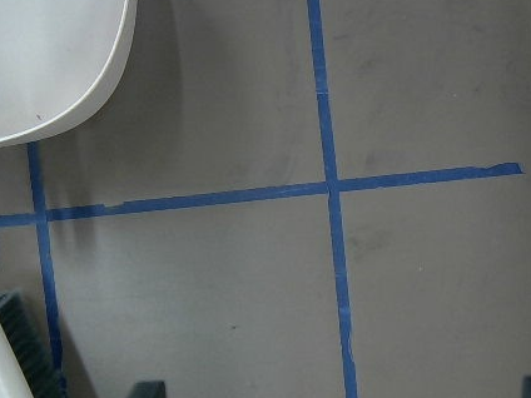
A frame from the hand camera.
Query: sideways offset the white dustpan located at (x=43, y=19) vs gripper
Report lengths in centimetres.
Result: 21.9 centimetres left
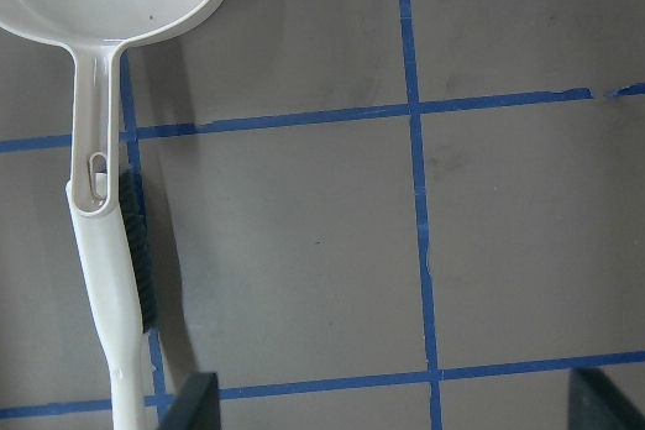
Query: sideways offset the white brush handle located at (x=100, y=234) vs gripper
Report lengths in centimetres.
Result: 20.6 centimetres left
